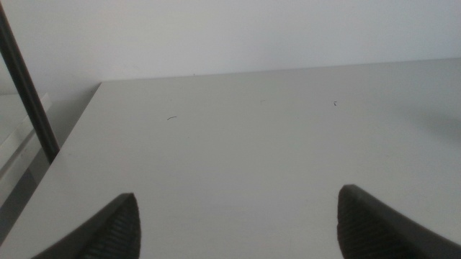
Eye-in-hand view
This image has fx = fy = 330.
how far in front of the tool tip is the dark slanted bar at pixel (27, 82), along the approach
=> Approx. 29.3 cm
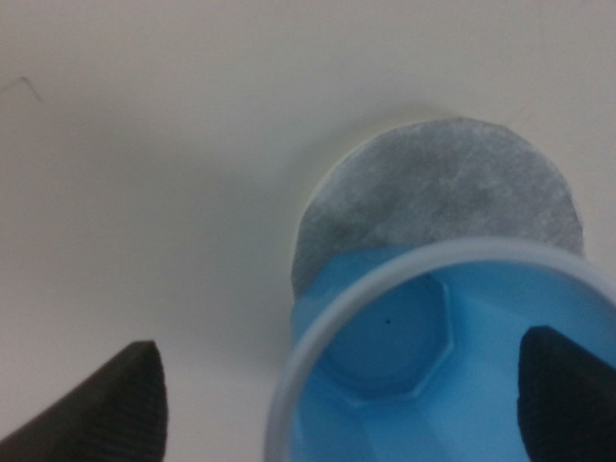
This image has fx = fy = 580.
how far in front of the tool tip is the cup at pixel (431, 372), along the approach
=> Approx. 6.1 cm
